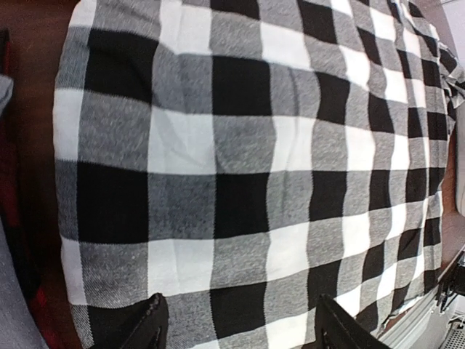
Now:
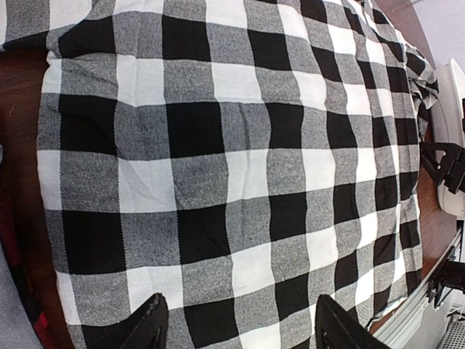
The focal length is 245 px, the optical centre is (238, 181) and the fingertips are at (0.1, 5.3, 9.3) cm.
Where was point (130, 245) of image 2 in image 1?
[156, 211]
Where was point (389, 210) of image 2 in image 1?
[417, 203]
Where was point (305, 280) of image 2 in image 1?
[337, 267]
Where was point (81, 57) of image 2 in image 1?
out of view
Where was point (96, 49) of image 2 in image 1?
out of view
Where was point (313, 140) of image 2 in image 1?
[355, 119]
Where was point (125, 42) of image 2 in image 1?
out of view
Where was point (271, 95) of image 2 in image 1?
[319, 65]
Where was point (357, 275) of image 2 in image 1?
[383, 268]
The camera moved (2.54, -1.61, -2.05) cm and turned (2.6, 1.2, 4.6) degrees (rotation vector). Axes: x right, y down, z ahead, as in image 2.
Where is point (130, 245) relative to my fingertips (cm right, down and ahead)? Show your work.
Match in image 1: (156, 211)
Lens distortion: too large to triangulate
Estimated depth ~ 14.7 cm
Right of the camera ~ -7.1 cm
Down from the camera ~ 4.2 cm
From the fingertips = (right, down, depth) - fingertips = (-7.1, 4.2, 14.7) - (0.1, 5.3, 9.3) = (-7.2, -1.1, 5.4) cm
Between the fingers? no
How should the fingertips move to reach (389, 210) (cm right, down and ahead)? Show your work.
Match in image 1: (417, 203)
Lens distortion: too large to triangulate
Estimated depth ~ 27.1 cm
Right of the camera ~ 19.2 cm
Down from the camera ~ 3.7 cm
From the fingertips = (right, down, depth) - fingertips = (19.2, 3.7, 27.1) - (0.1, 5.3, 9.3) = (19.1, -1.6, 17.8) cm
Between the fingers? no
